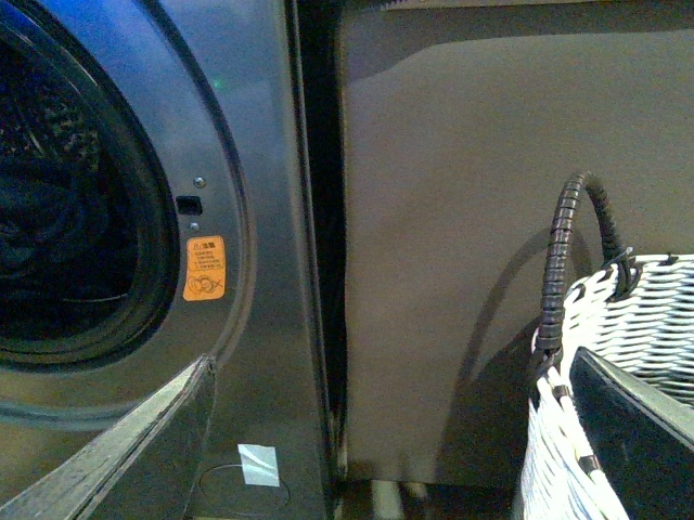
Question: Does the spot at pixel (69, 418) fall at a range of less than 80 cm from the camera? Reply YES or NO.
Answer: YES

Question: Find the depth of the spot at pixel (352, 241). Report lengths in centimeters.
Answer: Somewhere near 35.3 cm.

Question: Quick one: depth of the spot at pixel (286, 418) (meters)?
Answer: 0.421 m, roughly.

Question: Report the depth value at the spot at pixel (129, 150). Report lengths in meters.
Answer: It's about 0.314 m away.

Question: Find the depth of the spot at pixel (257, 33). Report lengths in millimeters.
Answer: Approximately 263 mm.

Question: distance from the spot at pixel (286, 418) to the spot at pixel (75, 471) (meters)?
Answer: Close to 0.377 m.

